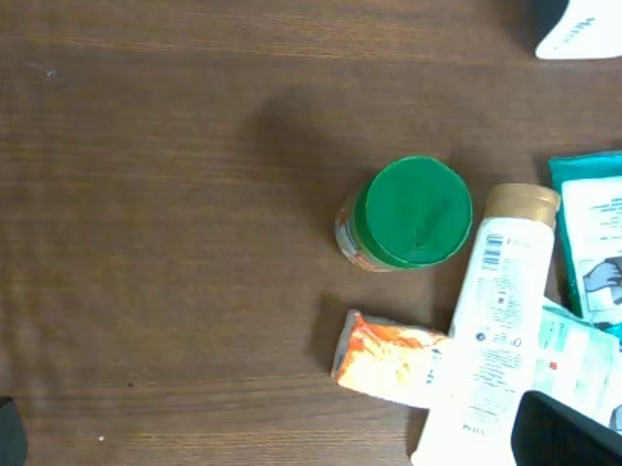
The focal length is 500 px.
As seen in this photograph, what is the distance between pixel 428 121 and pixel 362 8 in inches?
4.14

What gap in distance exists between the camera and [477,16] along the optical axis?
16.60 inches

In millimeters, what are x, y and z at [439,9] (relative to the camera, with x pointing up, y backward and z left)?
(182, -417, -103)

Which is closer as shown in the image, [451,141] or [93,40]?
[93,40]

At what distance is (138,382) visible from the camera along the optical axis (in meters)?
0.336

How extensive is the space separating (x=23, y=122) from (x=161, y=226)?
4.92 inches

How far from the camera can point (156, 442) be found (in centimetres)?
33.3

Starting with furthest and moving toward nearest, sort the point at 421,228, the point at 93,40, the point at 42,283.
the point at 93,40 → the point at 42,283 → the point at 421,228

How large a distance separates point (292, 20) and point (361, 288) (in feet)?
0.706

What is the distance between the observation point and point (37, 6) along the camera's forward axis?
1.174ft

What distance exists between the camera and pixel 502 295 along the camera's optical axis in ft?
1.142

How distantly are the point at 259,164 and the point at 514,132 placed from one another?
0.208 metres

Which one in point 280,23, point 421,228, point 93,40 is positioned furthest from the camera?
point 280,23

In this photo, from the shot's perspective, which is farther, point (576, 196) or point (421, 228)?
point (576, 196)

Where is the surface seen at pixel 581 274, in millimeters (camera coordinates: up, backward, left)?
(-32, -393, -205)

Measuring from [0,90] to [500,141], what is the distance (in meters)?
0.382

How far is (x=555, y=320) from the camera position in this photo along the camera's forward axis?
35.9 cm

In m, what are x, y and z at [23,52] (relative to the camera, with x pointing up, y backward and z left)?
(0.133, -0.351, 0.212)

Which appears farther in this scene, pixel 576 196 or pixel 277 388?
pixel 576 196

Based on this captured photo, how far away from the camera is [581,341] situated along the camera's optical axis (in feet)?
1.151

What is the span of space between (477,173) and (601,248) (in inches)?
4.29

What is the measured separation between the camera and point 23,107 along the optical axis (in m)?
0.346

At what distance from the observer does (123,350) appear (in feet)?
1.104
